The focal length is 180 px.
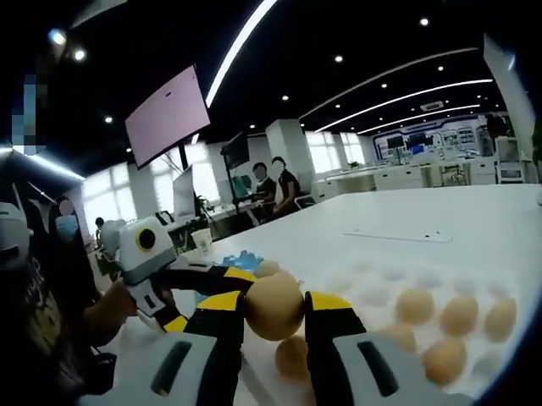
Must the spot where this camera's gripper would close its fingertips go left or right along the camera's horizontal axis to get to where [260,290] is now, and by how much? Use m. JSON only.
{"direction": "left", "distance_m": 0.019}

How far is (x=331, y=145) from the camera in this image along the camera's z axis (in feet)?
18.565

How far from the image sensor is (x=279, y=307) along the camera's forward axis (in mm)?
92

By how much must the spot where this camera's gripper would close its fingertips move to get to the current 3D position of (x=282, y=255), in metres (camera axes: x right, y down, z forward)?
(0.011, 0.059, 0.306)

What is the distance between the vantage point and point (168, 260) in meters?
0.191

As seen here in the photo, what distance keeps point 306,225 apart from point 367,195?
1.540 feet

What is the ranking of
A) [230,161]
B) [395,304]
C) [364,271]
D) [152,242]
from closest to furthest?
[395,304] → [152,242] → [364,271] → [230,161]

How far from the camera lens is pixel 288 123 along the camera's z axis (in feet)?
14.079

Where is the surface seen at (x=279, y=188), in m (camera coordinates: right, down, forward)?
(0.087, -0.345, 2.856)

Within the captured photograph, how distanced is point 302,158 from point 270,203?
2.398 m

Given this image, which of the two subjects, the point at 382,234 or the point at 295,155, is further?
the point at 295,155

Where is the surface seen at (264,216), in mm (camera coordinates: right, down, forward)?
(-125, 89, 2489)

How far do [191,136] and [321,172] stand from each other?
5.258 meters

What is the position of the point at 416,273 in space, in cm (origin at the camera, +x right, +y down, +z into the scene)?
(18.1, 8.1, 16.2)

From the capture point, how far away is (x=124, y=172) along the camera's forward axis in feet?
11.367

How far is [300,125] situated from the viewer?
4.543 m

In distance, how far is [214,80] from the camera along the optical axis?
1.895 m

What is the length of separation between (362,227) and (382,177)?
2.375 m

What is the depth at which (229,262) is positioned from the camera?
377 millimetres

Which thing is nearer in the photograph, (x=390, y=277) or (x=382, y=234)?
(x=390, y=277)

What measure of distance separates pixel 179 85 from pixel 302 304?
3.156 ft

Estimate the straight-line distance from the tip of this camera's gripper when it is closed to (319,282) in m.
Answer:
0.118

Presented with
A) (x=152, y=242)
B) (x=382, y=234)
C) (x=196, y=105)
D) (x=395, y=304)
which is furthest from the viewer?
(x=196, y=105)

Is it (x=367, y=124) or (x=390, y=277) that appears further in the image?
(x=367, y=124)

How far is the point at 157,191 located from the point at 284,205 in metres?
3.572

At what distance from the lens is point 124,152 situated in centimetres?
327.8

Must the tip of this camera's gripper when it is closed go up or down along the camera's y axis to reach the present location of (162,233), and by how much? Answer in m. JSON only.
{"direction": "up", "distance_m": 0.026}
